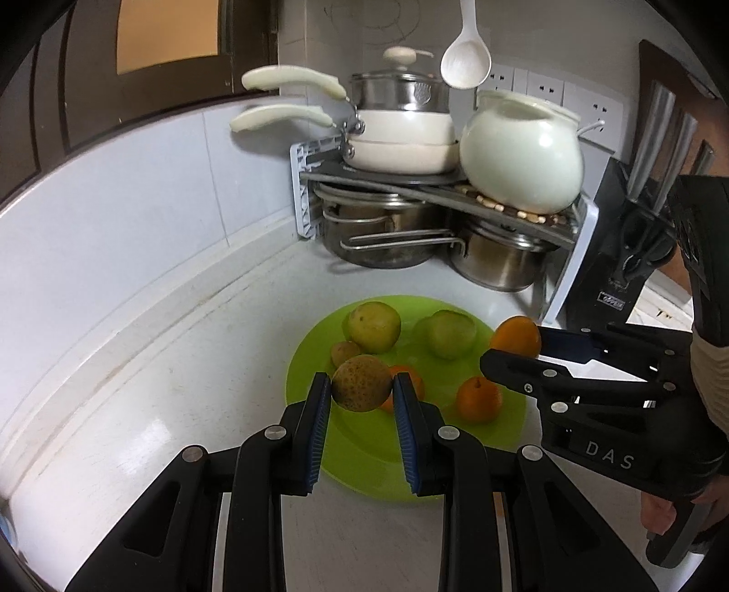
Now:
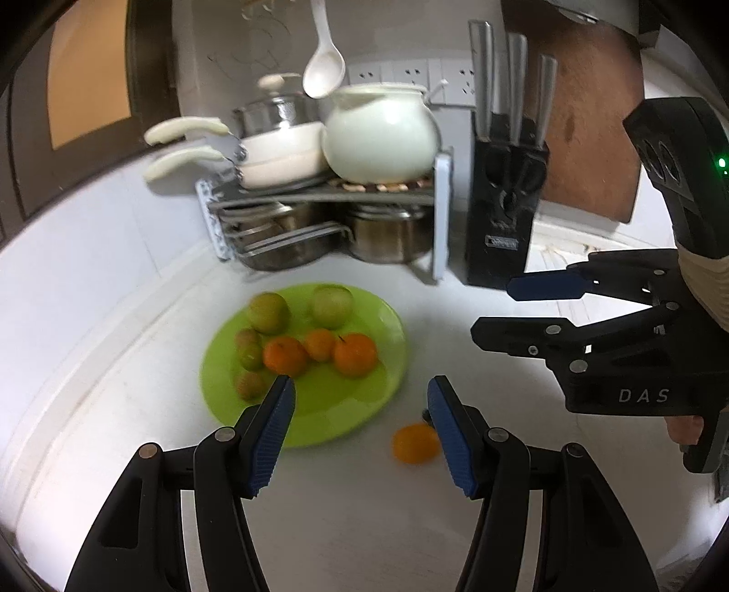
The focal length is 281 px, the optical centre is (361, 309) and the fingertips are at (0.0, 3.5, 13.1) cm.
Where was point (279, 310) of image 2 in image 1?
[393, 329]
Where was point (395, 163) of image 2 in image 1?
[537, 191]
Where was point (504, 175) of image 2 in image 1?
[639, 241]
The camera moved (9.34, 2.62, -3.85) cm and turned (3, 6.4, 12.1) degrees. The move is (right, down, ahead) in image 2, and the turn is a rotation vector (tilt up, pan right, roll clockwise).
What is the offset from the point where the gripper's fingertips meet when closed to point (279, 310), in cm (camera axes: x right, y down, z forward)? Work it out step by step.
Match in image 1: (393, 329)
Lens distortion: small
Corrected for the turn = (393, 329) rotated by (-3, -6.4, -12.1) degrees = (367, 340)
Parallax in x = 367 - 279 = 88 px
Pixels from centre = 367 - 361 = 6 px
Depth = (focal length * move right - pixels from centre * move ahead) / parallax = (281 * 9.34 - 6 * (-3.85)) / 88 = (2624.54 - (-23.1)) / 88 = 2647.64 / 88 = 30.1 cm
Right of the camera ≈ -9.1 cm
Down from the camera ≈ 0.1 cm
From the fingertips = (right, down, depth) - fingertips = (-9.1, 0.1, 30.1) - (0.0, 3.5, 13.1) = (-9.1, -3.4, 17.0) cm
Between the fingers? no
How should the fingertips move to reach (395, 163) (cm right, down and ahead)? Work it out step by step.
Match in image 1: (537, 191)
Lens distortion: too large to triangulate
Depth by eye ≈ 28.9 cm
Right of the camera ≈ 3.9 cm
Down from the camera ≈ -16.8 cm
From the fingertips = (right, down, depth) - fingertips = (3.9, -16.8, 28.9) - (0.0, 3.5, 13.1) = (3.9, -20.3, 15.8) cm
Between the fingers? no
